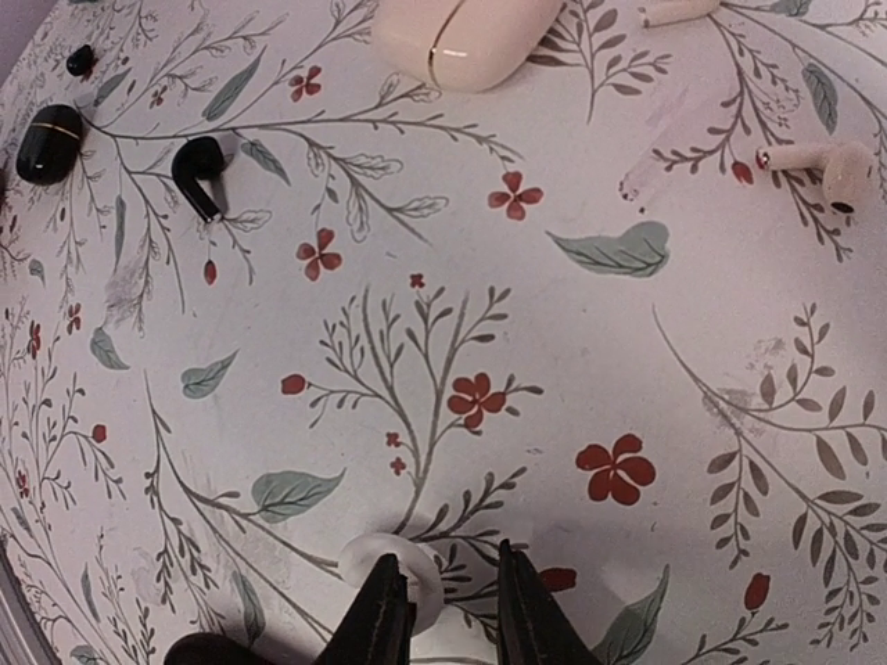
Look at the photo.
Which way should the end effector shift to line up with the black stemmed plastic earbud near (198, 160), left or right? From what I can see, left.
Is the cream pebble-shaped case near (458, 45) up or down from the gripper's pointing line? In the gripper's frame, the vertical direction toward the cream pebble-shaped case near (458, 45) is up.
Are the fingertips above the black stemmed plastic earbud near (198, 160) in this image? No.
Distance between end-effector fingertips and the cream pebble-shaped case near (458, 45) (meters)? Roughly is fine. About 0.12 meters from the cream pebble-shaped case near (458, 45).
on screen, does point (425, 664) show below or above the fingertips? In the picture, point (425, 664) is below the fingertips.
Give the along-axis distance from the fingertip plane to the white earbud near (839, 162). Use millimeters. Close to 26 millimeters.
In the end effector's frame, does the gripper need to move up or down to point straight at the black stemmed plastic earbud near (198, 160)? In the gripper's frame, the vertical direction toward the black stemmed plastic earbud near (198, 160) is up.
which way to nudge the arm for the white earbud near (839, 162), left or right Right for the white earbud near (839, 162).
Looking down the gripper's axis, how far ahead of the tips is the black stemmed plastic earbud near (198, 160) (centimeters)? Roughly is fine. Around 8 centimeters to go.
